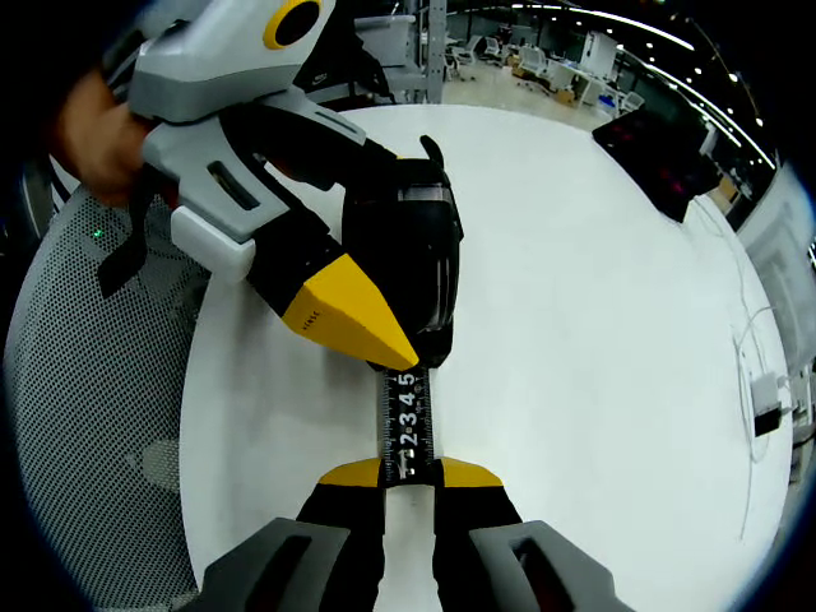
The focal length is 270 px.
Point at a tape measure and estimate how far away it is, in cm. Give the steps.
Location: (406, 421)
Edge pixels: (380, 427), (431, 427)
Span in pixels = 431 - 380 = 51 px
True span: about 2.2 cm
Distance = focal length * true span / span in pixels = 270 * 2.2 / 51 = 11.6 cm
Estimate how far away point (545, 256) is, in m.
0.18
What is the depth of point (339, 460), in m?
0.13
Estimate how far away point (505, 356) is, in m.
0.15
